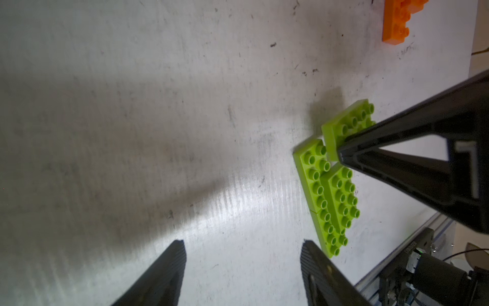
I want to know how far the shorter brick at (341,201) is from the camera. [mm] Digits only. 169
Should the TCP slide left or right to align with the long strip at (314,196)? right
What lateral offset do the fingertips have to make up to be aligned with the shorter brick at (341,201)? [mm] Digits only. Positive means right. 97
What's the z-distance of the long strip at (314,196) from the camera? [mm] Digits only. 166
